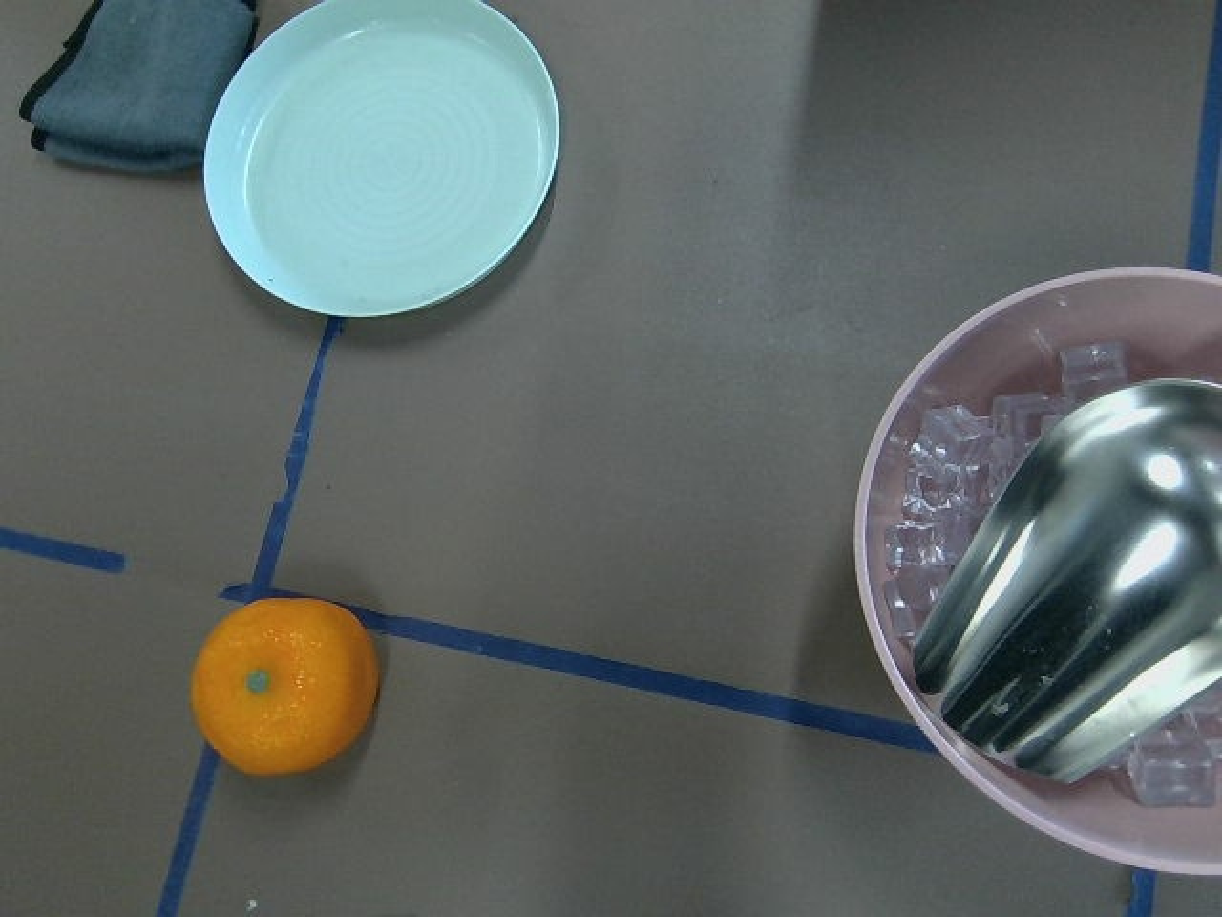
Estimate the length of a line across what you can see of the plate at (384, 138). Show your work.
Real size: about 18.5 cm
Edges: (205, 158), (556, 158)
Apparent size = 556 - 205 = 351 px
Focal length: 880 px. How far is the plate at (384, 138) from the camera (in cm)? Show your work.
Distance = focal length * real size / apparent size = 880 * 18.5 / 351 = 46.4 cm
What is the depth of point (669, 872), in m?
0.375
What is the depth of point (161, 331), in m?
0.460
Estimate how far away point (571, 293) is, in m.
0.438
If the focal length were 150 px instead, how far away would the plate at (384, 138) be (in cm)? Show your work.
Distance = focal length * real size / apparent size = 150 * 18.5 / 351 = 7.9 cm
